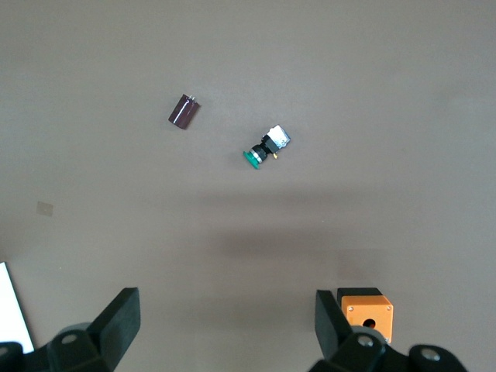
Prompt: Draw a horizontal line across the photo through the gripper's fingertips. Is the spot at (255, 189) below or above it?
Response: In the photo, the spot at (255, 189) is above the gripper's fingertips.

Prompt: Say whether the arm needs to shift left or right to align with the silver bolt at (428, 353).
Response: The answer is right.

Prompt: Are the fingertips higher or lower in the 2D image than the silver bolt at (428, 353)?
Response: In the 2D image, the fingertips appear higher than the silver bolt at (428, 353).

